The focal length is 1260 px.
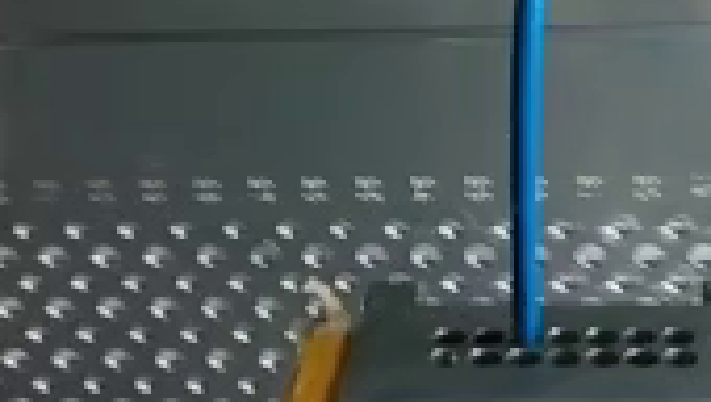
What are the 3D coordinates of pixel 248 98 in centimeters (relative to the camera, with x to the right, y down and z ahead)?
(-3.7, -3.7, 45.8)

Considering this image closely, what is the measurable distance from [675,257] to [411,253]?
9.5 cm

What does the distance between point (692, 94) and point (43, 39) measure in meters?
0.232

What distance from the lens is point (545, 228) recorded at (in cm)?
44.4

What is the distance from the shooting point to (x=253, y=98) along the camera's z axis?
458mm

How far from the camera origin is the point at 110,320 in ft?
1.616

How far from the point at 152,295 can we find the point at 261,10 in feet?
0.379

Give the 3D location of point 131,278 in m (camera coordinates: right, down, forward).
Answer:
(-0.082, 0.029, 0.487)

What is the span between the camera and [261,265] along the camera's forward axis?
0.473 m

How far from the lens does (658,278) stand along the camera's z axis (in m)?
0.437

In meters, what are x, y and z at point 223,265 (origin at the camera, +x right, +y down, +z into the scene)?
(-0.048, 0.024, 0.476)

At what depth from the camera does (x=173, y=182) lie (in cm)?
47.3

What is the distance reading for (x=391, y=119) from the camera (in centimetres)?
44.8

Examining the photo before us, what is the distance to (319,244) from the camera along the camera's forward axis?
1.529 ft

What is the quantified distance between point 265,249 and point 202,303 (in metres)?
0.032

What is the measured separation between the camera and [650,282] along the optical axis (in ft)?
1.438
